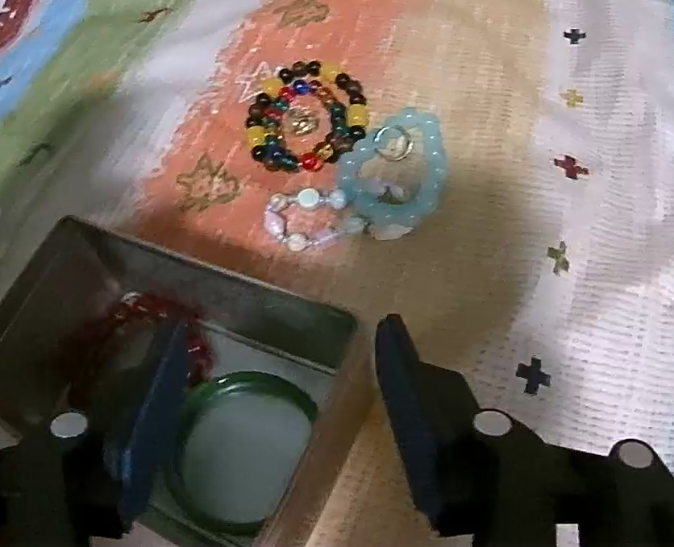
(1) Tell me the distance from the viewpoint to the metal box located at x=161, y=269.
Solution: approximately 191 millimeters
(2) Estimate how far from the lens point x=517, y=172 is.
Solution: approximately 241 millimeters
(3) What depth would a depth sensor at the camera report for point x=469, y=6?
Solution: approximately 299 millimeters
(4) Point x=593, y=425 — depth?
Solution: approximately 177 millimeters
